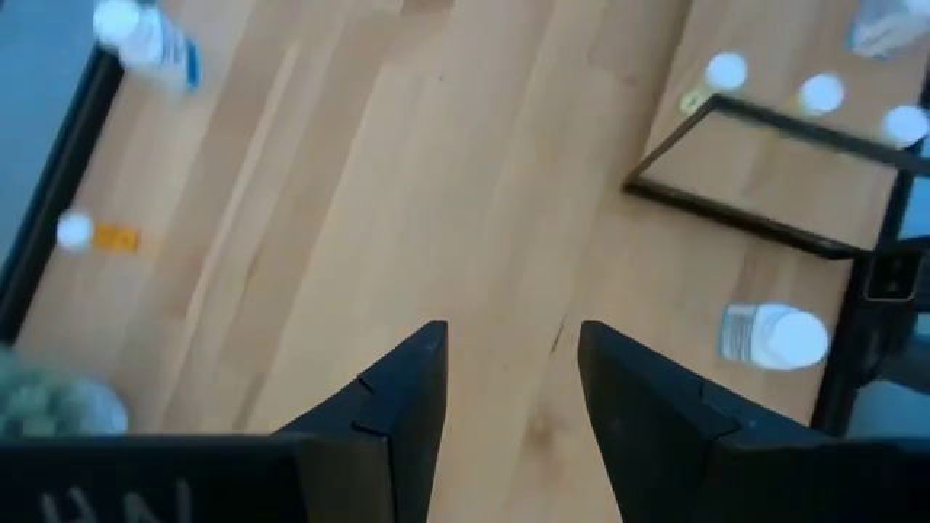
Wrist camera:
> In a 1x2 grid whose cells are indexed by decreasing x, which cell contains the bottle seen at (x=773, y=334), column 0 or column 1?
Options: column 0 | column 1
column 0
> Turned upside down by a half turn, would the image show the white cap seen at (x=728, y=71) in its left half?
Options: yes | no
yes
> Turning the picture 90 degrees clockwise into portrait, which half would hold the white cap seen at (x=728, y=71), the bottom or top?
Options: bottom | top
bottom
